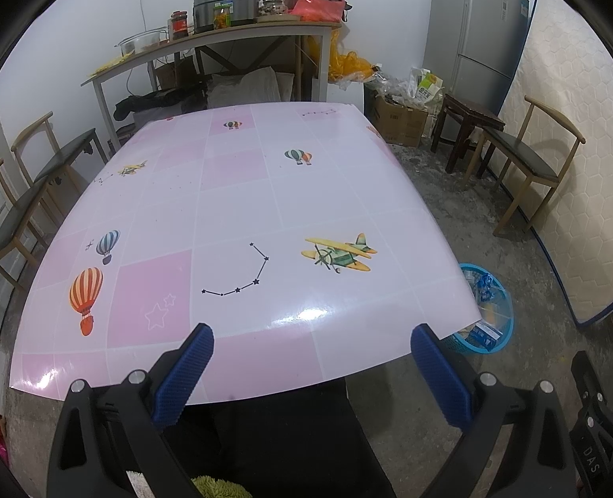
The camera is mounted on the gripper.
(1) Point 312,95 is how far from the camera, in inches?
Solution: 57.9
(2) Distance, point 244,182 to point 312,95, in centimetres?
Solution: 153.0
